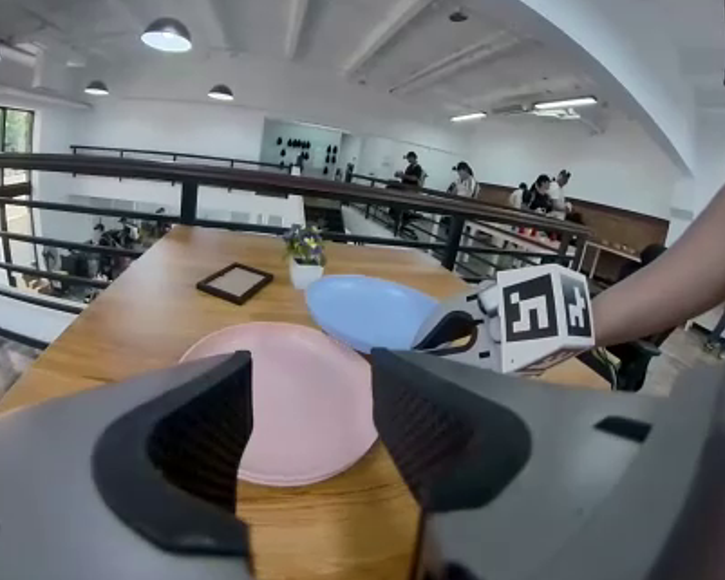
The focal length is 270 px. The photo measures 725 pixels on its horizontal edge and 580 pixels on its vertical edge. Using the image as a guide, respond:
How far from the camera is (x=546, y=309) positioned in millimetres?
215

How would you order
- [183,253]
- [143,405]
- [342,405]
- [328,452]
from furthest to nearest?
[183,253] → [342,405] → [328,452] → [143,405]

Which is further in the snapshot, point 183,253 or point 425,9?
point 425,9

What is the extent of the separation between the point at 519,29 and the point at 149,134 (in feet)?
22.137

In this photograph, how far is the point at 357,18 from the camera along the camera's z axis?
115.14 inches

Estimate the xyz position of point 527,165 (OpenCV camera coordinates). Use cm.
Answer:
(335.9, -226.8, 480.3)

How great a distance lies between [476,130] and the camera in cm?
562.4

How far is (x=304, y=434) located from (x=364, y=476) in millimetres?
79

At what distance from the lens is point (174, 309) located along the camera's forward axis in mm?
424

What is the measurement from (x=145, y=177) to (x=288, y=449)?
42.26 inches

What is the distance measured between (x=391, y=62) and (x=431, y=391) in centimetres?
594.0

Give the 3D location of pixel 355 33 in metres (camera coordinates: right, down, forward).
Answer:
(0.078, -4.200, 3.314)

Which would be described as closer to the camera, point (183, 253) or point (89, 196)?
point (183, 253)

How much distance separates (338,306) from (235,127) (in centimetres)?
578.9

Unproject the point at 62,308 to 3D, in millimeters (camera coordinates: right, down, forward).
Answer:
(-1481, 195, 911)

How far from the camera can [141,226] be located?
3.252m

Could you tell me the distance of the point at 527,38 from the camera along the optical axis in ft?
8.321

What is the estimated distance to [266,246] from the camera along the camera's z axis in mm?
830

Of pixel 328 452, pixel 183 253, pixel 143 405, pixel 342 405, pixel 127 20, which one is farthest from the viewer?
pixel 127 20

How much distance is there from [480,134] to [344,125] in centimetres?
318.1

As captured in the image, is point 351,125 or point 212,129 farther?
point 351,125

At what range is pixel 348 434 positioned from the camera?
0.307 meters

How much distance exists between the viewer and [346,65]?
14.570 ft
